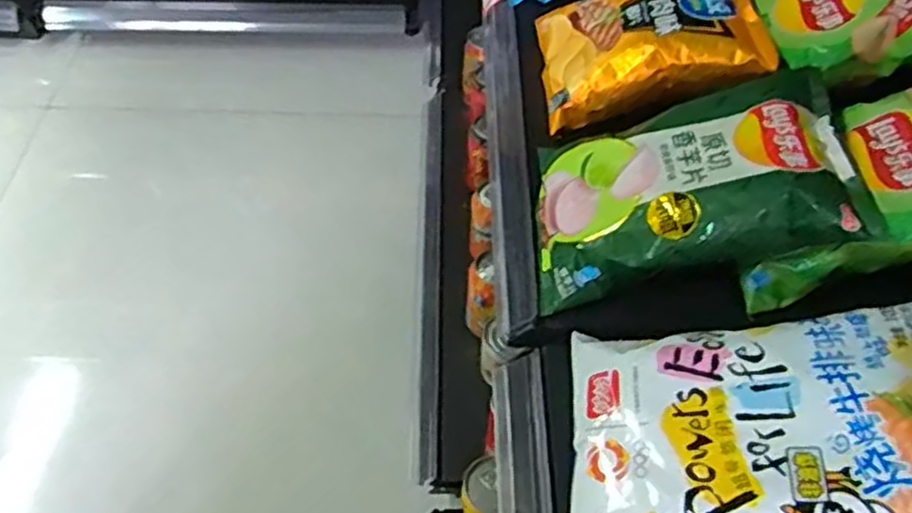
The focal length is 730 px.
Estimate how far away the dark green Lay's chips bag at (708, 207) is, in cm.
55.6
